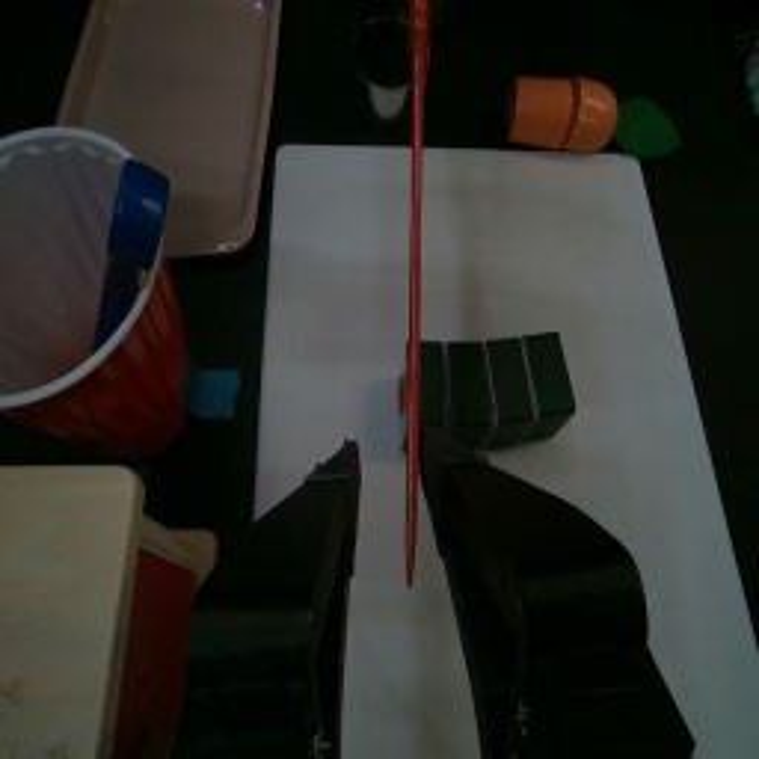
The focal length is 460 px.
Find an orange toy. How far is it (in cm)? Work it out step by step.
Pixel: (555, 111)
Edges: (515, 107), (618, 120)
Span in pixels = √((618 - 515)² + (120 - 107)²) = 104 px
Actual span ≈ 7.7 cm
Distance from the camera = focal length × actual span / span in pixels = 460 × 7.7 / 104 = 34.1 cm
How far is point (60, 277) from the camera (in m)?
0.23
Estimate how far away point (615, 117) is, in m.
0.34
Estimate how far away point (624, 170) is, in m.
0.35
